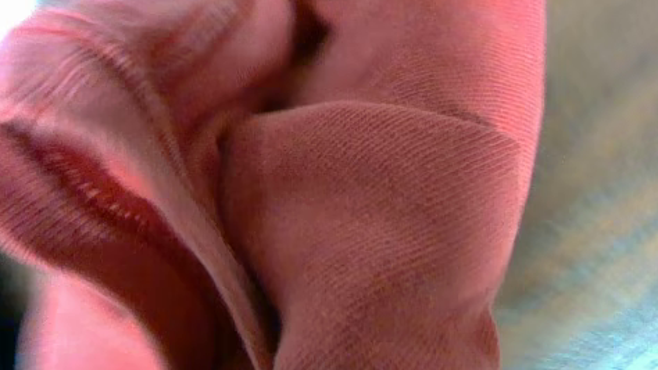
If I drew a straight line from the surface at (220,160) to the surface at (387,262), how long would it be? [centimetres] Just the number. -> 5
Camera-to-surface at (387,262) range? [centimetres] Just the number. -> 8
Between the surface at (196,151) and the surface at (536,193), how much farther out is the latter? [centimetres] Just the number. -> 5
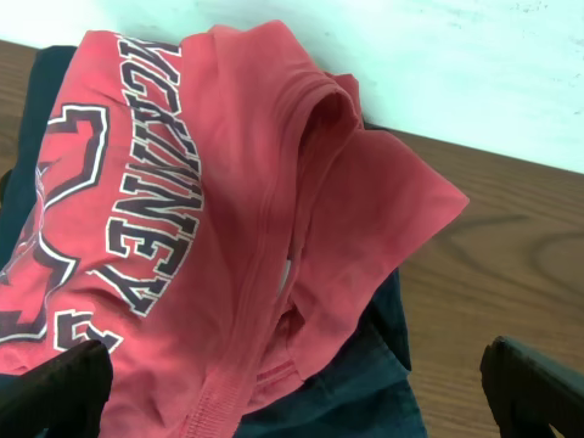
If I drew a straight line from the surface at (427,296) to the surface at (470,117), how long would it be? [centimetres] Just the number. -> 17
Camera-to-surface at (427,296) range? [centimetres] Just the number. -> 35
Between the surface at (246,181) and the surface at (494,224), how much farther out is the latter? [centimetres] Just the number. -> 16
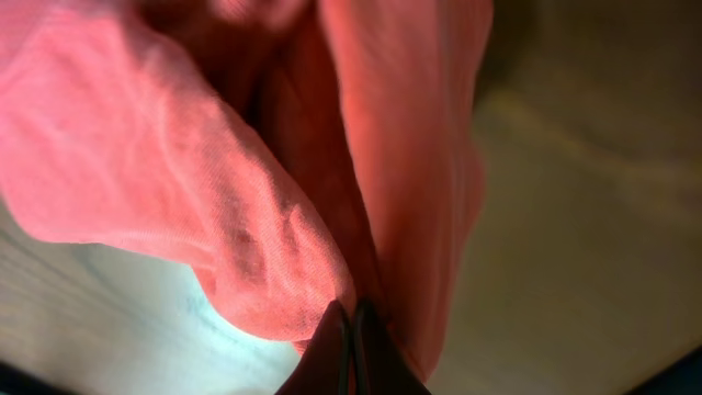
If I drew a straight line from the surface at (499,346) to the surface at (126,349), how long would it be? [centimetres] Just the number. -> 31
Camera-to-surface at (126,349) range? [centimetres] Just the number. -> 30
